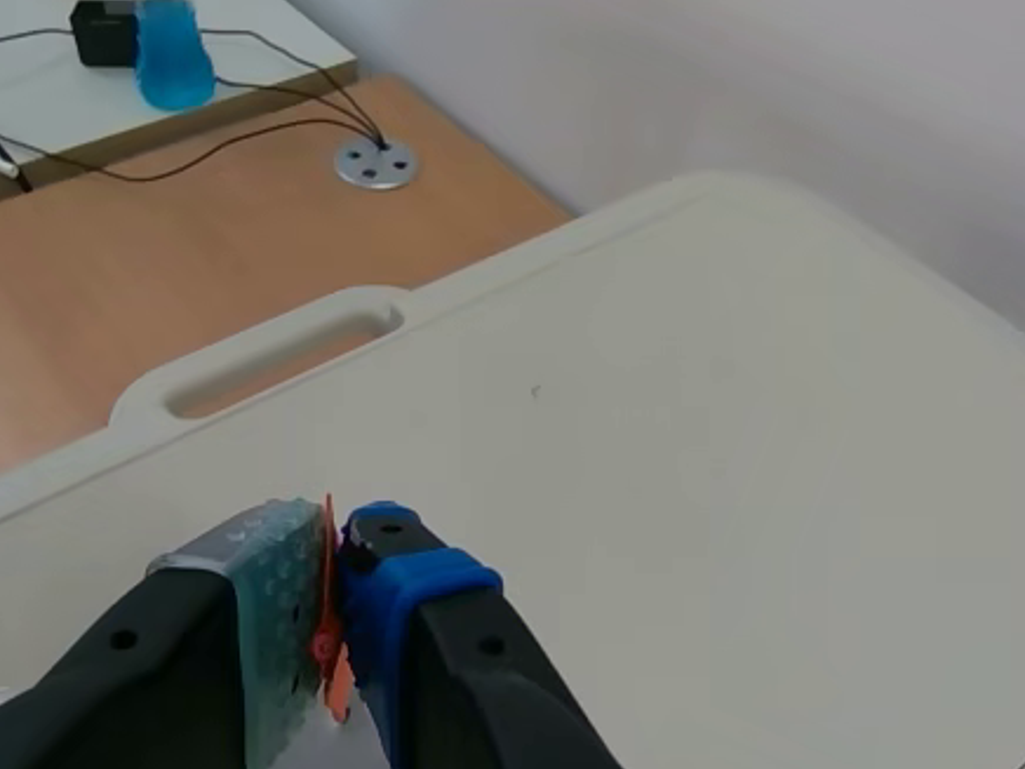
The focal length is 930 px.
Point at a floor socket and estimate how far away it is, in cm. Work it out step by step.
Position in the image: (374, 165)
Edge pixels: (335, 163), (417, 163)
Size in pixels = 417 - 335 = 82 px
Actual size: about 7.1 cm
Distance from the camera = focal length * actual size / size in pixels = 930 * 7.1 / 82 = 80.5 cm
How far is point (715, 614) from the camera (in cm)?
29.8
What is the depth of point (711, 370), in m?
0.363
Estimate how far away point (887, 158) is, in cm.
54.0
